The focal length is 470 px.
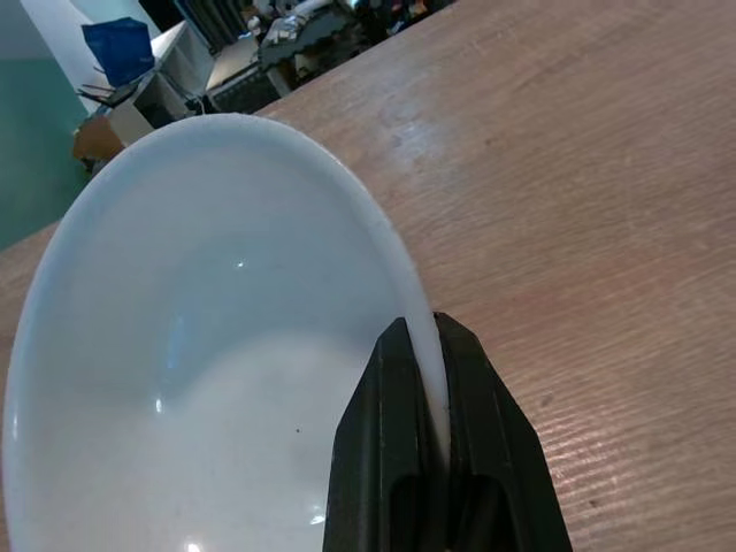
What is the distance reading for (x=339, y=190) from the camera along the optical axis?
0.290ft

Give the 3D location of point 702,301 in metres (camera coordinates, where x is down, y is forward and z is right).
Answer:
(0.012, 0.174, 0.126)

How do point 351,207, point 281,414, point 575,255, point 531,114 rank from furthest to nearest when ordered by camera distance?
point 531,114 → point 575,255 → point 281,414 → point 351,207

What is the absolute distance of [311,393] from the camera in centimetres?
12.4

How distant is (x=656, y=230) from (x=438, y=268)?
0.096 meters

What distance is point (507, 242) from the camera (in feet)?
0.738

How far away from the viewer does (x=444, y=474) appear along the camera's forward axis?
0.236 ft

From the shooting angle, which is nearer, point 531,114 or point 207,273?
point 207,273

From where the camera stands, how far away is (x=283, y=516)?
120 millimetres

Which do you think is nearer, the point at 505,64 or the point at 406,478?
the point at 406,478

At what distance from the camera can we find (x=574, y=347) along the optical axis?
0.180 m

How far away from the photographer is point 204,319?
0.143m

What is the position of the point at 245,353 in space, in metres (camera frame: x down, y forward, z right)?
(0.024, 0.137, -0.036)

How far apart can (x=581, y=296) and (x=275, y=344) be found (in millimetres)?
132

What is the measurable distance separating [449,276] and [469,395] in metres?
0.154

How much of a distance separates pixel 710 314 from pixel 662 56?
18.2cm

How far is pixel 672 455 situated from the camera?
0.145 meters

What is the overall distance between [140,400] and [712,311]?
0.202 m

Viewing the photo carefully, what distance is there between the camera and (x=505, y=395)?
0.073m

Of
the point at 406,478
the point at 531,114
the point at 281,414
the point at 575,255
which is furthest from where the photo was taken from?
the point at 531,114

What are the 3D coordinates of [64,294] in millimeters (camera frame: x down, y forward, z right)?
(7, 139, -91)

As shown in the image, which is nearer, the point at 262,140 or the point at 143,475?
the point at 262,140

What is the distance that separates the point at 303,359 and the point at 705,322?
147 mm
